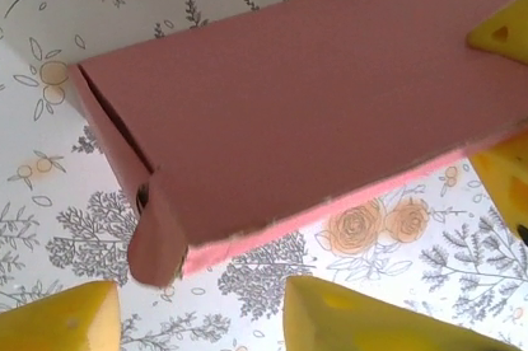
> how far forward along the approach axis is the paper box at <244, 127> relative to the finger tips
4.4 centimetres.
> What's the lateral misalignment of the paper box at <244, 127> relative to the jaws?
Right by 1.1 centimetres.
